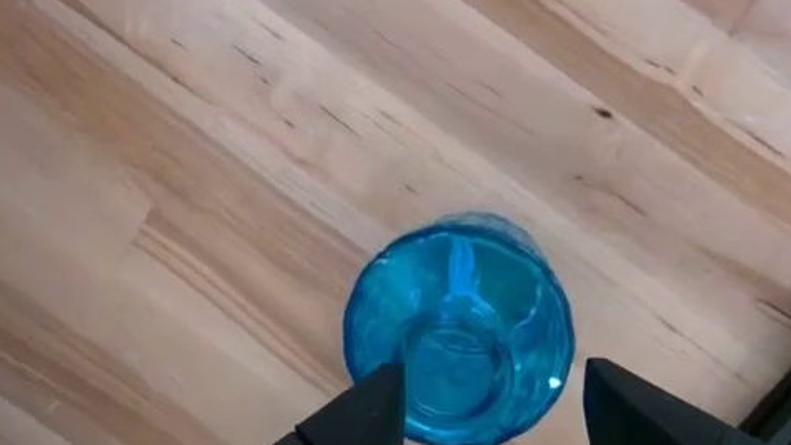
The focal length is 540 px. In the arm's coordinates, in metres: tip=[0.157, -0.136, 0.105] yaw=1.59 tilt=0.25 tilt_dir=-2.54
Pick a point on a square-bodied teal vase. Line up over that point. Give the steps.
Square-bodied teal vase: at (458, 314)
Where the gripper would land: (500, 362)
Offset right in the image ≈ -0.010 m
Offset up in the image ≈ 0.011 m
Image right, in the arm's axes = (cos(yaw), sin(yaw)) = (cos(1.59), sin(1.59)) = (-0.019, 1.000)
Image up, in the arm's axes = (-sin(yaw), cos(yaw)) = (-1.000, -0.019)
Move = offset right · image right + offset up · image up = -0.010 · (-0.019, 1.000) + 0.011 · (-1.000, -0.019) = (-0.011, -0.010) m
Goal = tip + move = (0.157, -0.136) + (-0.011, -0.010) = (0.146, -0.146) m
Distance to move = √((-0.011)² + (-0.010)²) = 0.015 m
Lined up already (within 0.02 m)? 0.015 < 0.02, so yes
